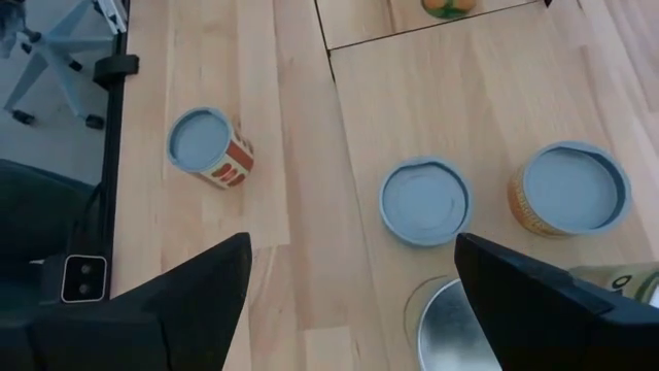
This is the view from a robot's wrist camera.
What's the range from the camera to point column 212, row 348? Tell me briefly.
It's about 0.079 m away.
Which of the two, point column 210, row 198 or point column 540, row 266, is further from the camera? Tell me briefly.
Point column 210, row 198 is deeper.
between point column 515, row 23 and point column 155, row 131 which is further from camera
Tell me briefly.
Looks like point column 155, row 131.
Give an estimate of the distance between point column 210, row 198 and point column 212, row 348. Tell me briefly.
I'd say 0.287 m.
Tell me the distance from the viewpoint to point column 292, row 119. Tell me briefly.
Somewhere near 0.358 m.
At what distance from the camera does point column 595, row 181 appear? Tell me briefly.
It's roughly 0.225 m from the lens.
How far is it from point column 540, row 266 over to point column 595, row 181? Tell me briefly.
Just about 0.198 m.
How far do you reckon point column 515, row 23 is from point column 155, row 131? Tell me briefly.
That's roughly 0.384 m.
